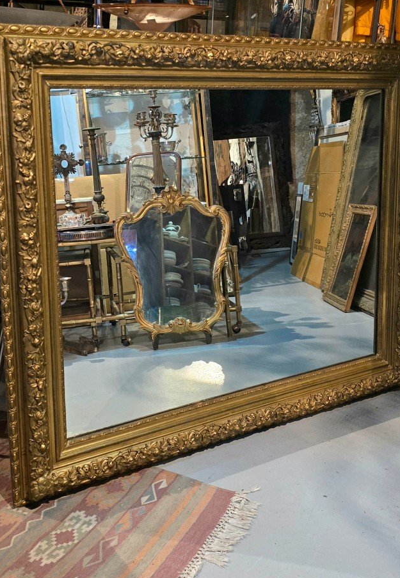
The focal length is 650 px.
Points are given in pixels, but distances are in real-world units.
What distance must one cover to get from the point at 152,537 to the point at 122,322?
642 millimetres

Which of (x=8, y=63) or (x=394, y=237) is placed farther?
(x=394, y=237)

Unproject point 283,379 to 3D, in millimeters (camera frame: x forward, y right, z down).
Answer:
(2351, 301, 327)

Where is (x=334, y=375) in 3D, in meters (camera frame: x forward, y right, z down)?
(2.48, 0.51, 0.33)

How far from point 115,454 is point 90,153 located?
0.92 m

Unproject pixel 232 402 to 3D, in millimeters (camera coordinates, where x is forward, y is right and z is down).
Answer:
(2243, 110, 388)

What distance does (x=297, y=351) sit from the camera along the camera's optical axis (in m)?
2.40

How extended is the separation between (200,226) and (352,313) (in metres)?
0.77

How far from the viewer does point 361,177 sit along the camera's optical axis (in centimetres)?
243

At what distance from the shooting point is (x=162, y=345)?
2144 millimetres

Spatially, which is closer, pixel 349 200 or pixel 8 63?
pixel 8 63

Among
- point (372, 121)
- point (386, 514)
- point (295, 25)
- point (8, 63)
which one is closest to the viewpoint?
point (8, 63)

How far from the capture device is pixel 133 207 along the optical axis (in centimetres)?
203

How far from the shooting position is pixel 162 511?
6.32 ft

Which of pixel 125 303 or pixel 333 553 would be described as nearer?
pixel 333 553

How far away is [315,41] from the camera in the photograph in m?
2.14

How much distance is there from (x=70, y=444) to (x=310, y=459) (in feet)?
2.61

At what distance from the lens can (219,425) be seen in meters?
2.21

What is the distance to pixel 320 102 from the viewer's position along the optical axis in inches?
88.4

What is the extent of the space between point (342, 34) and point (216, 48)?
8.31ft

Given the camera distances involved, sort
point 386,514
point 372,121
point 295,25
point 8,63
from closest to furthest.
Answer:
point 8,63, point 386,514, point 372,121, point 295,25

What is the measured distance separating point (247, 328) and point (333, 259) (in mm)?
449

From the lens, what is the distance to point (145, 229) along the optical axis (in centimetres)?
206
